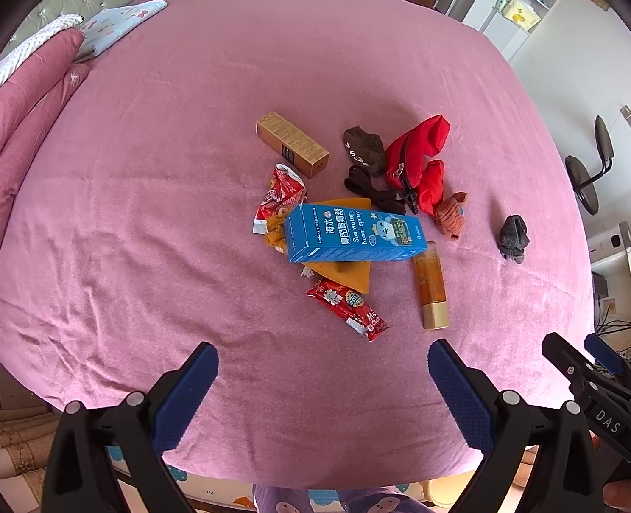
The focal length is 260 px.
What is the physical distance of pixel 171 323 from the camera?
0.289 meters

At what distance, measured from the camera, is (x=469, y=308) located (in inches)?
13.40

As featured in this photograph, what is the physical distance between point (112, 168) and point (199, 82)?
25.2 centimetres

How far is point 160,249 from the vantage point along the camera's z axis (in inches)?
12.59

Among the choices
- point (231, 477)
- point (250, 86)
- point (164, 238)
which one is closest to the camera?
point (231, 477)

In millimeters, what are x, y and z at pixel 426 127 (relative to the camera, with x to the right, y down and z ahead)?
(160, -191, 325)

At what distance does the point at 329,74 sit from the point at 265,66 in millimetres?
140

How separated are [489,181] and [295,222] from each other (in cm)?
42.4

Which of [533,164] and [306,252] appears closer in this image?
[306,252]

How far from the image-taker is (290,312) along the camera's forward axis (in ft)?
1.025

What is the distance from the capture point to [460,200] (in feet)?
1.145

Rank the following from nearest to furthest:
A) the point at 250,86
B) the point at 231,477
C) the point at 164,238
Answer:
the point at 231,477, the point at 164,238, the point at 250,86

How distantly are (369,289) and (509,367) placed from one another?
11.16 inches

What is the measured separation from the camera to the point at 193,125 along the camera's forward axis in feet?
1.277

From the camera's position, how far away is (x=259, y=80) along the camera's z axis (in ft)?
1.428

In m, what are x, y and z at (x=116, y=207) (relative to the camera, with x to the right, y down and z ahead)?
(-0.326, -0.085, 0.332)

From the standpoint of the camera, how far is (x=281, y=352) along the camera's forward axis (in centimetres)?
29.5

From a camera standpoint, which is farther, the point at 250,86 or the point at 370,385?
the point at 250,86

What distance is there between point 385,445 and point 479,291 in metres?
0.269

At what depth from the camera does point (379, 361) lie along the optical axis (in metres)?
0.304

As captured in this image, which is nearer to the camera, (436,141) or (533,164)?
(436,141)

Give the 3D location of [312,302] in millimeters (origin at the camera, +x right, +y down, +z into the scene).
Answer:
(-3, 56, 319)

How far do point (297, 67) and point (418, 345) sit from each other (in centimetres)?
57.7
